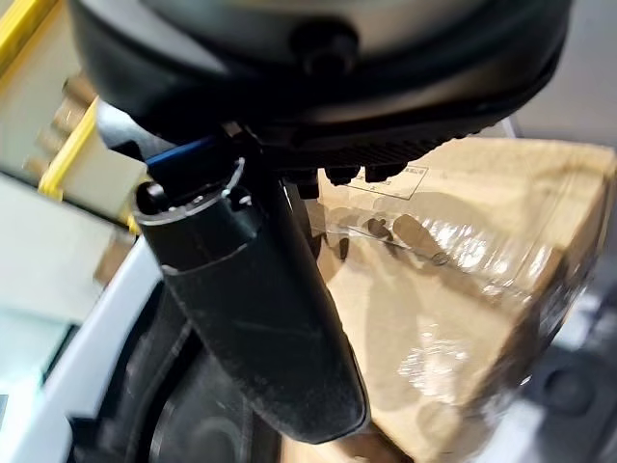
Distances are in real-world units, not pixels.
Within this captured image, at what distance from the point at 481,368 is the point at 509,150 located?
0.415 feet

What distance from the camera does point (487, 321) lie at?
148 millimetres

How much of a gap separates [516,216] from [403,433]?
0.130 metres

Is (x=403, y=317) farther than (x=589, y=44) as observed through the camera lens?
Yes

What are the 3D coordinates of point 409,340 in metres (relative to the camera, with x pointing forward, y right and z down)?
(0.167, 0.060, 0.058)

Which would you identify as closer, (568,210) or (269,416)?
(269,416)

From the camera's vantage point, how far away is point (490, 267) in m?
0.157

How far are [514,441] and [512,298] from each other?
7.0 cm

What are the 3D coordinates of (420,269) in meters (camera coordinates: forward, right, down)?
(0.179, 0.071, 0.018)

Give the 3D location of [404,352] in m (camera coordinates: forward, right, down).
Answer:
(0.166, 0.056, 0.064)

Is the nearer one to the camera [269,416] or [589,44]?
[269,416]

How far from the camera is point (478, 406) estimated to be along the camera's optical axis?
0.142 metres

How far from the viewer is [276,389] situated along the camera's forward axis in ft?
0.236

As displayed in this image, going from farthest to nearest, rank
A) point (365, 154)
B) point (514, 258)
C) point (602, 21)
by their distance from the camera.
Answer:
point (514, 258) > point (602, 21) > point (365, 154)

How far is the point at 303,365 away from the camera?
7.0 centimetres

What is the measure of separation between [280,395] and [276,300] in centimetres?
2.8

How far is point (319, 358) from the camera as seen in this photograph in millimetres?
71

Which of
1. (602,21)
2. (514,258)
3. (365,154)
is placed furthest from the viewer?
(514,258)

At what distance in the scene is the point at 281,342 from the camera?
0.066m

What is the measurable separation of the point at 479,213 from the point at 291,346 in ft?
0.503

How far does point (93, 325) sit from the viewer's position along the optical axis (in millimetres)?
277

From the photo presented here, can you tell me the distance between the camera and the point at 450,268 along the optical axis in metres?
0.168

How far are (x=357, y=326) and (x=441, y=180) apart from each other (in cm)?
11.2
